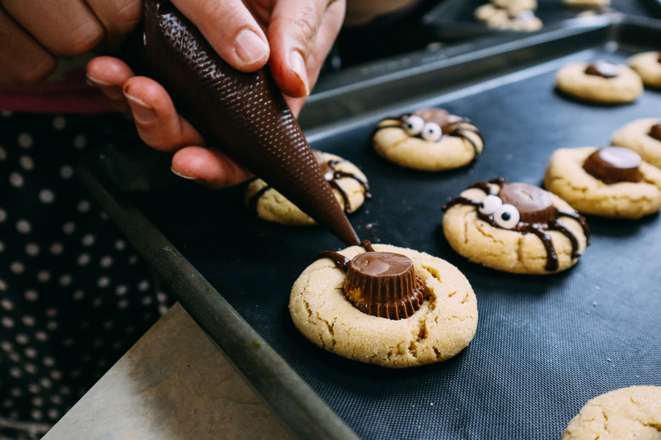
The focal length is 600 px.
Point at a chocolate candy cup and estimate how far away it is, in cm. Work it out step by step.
Pixel: (383, 285)
Edge pixels: (347, 269), (422, 301)
Apparent size = sqrt((422 - 347)**2 + (301 - 269)**2) = 82 px
True size ~ 2.7 cm
Depth = focal length * true size / apparent size = 600 * 2.7 / 82 = 19.8 cm
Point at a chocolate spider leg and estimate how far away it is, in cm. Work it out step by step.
Pixel: (548, 247)
Edge pixels: (533, 224), (556, 270)
Apparent size = sqrt((556 - 533)**2 + (270 - 224)**2) = 51 px
True size ~ 2.0 cm
Depth = focal length * true size / apparent size = 600 * 2.0 / 51 = 23.5 cm
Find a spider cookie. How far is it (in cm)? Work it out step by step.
Pixel: (384, 305)
Edge pixels: (290, 296), (476, 316)
Apparent size = sqrt((476 - 290)**2 + (316 - 296)**2) = 187 px
True size ~ 6.3 cm
Depth = focal length * true size / apparent size = 600 * 6.3 / 187 = 20.2 cm
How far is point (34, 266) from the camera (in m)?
0.245
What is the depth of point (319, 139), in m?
0.322
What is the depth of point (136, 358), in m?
0.209
